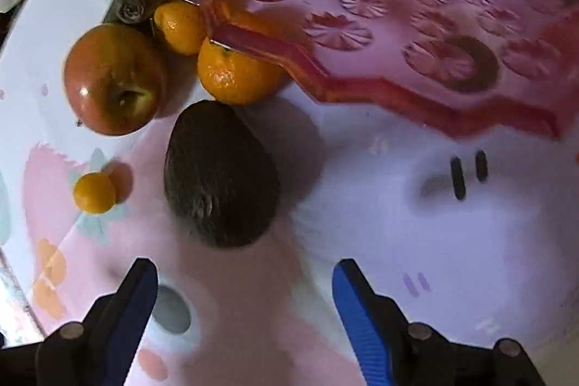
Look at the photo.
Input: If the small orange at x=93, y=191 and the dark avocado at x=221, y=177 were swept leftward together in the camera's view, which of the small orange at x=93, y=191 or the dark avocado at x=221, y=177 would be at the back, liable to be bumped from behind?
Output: the dark avocado
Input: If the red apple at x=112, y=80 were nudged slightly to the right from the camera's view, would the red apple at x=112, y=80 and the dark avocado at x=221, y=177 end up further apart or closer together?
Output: closer together
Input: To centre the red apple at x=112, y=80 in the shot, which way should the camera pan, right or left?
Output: left
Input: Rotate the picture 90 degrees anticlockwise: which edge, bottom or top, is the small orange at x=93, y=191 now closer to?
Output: bottom
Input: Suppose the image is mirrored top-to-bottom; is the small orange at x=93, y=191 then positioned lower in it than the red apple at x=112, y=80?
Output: no
